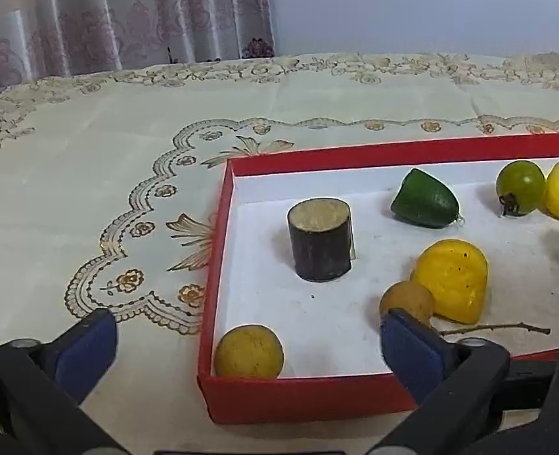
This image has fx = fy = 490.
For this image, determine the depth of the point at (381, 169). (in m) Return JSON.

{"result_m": 0.334}

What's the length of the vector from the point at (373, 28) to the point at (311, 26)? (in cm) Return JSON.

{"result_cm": 17.8}

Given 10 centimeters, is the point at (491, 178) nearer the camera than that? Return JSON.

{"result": false}

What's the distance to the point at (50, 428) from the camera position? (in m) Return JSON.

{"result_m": 0.066}

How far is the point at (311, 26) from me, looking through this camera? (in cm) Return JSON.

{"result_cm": 129.7}

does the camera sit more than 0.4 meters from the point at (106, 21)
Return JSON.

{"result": true}

